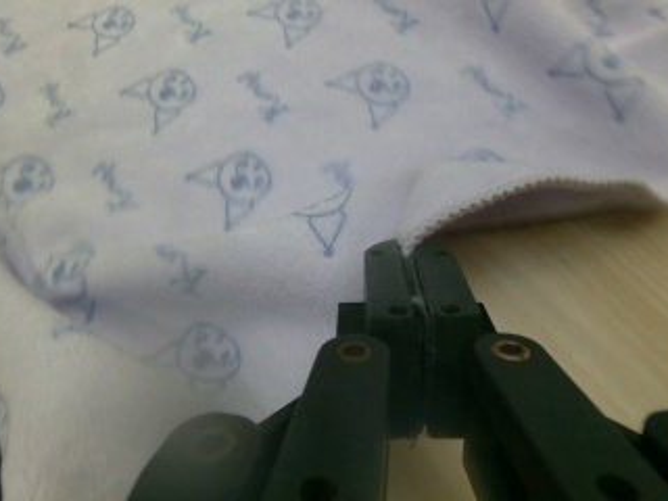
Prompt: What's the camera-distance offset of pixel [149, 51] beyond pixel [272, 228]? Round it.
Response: 2 in

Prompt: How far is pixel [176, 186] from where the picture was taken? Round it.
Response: 6 in

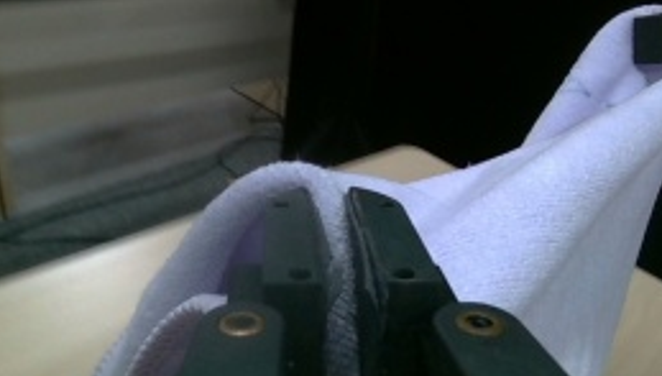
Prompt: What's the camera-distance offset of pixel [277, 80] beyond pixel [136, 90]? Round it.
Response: 19 in

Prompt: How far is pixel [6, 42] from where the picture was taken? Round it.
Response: 50 in

